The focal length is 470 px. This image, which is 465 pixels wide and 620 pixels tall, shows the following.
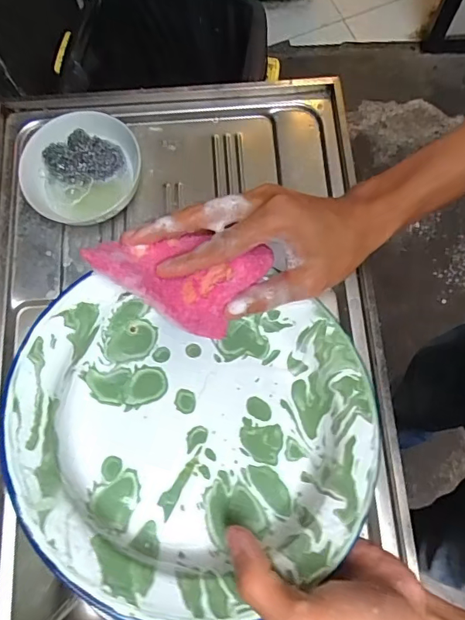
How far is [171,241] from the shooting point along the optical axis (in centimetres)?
30.2

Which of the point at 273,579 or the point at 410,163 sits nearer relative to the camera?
the point at 273,579

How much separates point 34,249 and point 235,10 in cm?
65.9

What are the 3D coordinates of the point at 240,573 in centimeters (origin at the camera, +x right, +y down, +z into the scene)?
(0.4, 12.9, 22.8)

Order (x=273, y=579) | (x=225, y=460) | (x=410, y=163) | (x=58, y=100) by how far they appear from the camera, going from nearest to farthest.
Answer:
1. (x=273, y=579)
2. (x=225, y=460)
3. (x=410, y=163)
4. (x=58, y=100)

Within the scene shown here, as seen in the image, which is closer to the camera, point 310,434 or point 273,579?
point 273,579

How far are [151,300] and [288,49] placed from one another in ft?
4.99

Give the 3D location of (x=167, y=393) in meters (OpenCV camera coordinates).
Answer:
(-0.041, 0.052, 0.291)

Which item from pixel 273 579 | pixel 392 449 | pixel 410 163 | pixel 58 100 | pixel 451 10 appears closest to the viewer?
pixel 273 579

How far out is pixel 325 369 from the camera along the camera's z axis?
313mm

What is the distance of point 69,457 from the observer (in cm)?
26.6

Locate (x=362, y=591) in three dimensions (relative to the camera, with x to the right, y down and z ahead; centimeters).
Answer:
(6.4, 14.0, 23.2)

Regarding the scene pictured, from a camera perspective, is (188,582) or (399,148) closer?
(188,582)

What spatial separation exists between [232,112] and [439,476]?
1.08 m

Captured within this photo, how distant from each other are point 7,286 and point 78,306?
1.131ft

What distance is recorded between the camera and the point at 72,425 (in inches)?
10.71

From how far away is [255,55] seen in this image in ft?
3.21

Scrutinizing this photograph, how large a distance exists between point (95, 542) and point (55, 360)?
9.8cm

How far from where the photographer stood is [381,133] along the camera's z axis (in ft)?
4.93

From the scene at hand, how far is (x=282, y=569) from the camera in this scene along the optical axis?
246 mm

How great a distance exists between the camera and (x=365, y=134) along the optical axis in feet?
4.92

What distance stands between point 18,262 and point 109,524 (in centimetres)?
42.0

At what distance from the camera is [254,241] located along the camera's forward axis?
287 mm
